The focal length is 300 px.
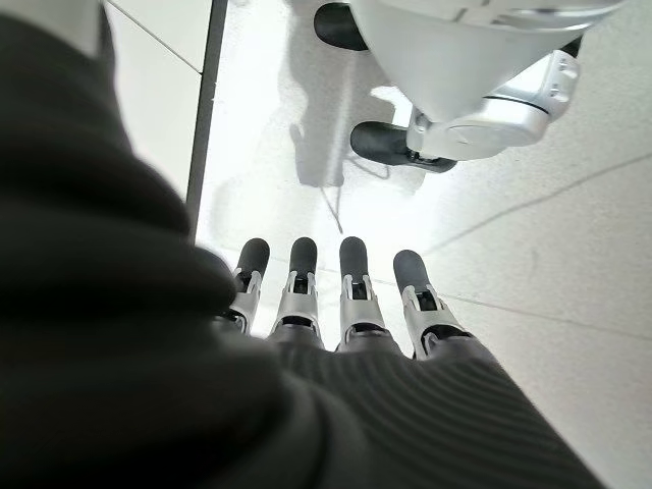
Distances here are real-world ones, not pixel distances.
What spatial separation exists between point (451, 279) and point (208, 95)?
0.557 meters

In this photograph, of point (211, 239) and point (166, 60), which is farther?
point (211, 239)

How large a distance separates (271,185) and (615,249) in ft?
1.942

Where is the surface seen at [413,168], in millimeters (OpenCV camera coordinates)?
(201, -140, 537)

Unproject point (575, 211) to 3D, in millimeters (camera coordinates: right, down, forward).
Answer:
(453, -59, 492)

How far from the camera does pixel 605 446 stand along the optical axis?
20.37 inches

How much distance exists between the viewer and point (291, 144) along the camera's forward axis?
565mm

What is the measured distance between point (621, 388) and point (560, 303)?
18.6 centimetres

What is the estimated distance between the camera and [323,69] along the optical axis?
21.13 inches

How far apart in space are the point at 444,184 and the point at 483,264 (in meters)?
0.156

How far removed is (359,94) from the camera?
0.533 metres

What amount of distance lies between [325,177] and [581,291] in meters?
0.475

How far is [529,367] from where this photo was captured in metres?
0.526

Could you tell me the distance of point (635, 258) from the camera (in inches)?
18.78

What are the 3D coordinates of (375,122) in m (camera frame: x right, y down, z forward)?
(0.129, -0.214, 0.517)

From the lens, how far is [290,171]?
0.573 m

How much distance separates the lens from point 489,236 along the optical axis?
0.525m

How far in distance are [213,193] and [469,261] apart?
49.7 cm

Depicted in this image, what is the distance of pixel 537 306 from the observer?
519mm
